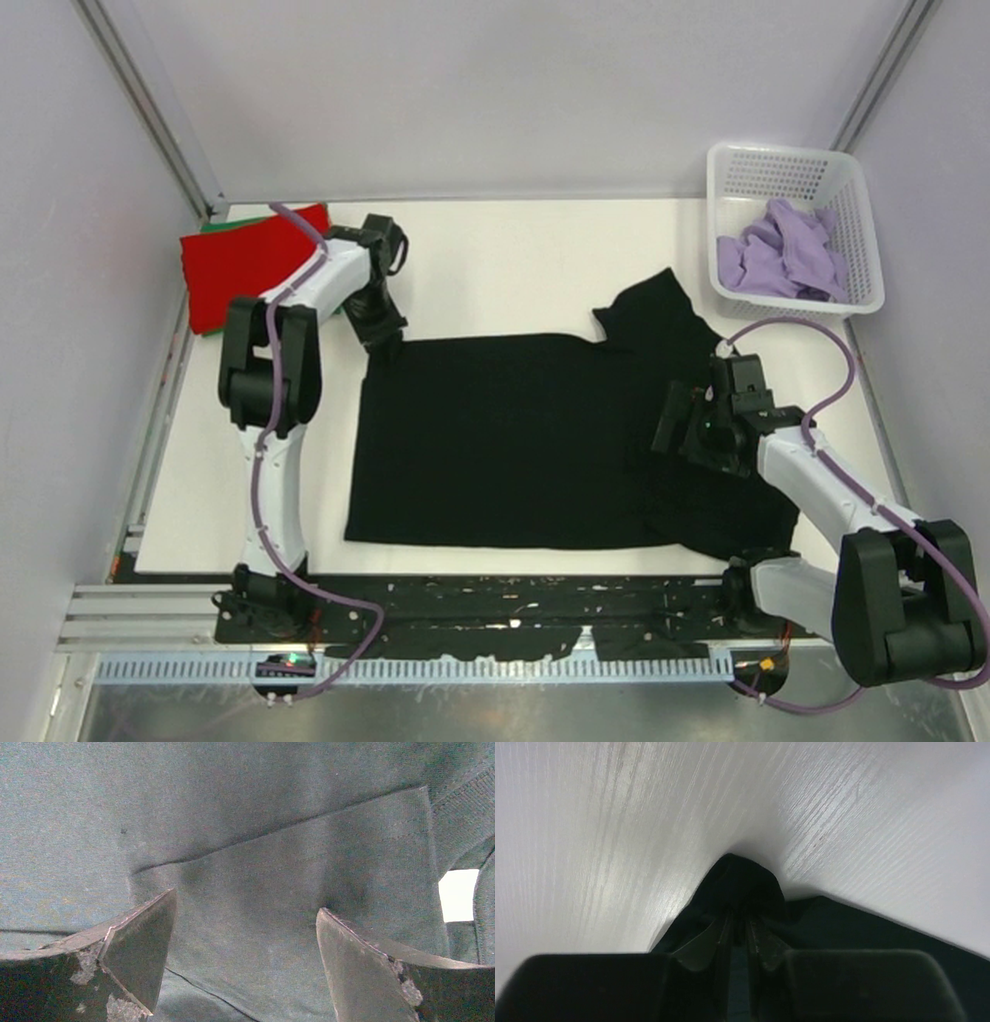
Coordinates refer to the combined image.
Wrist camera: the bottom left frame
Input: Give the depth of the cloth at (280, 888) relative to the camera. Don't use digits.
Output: Fifteen centimetres
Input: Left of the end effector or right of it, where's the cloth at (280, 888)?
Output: Right
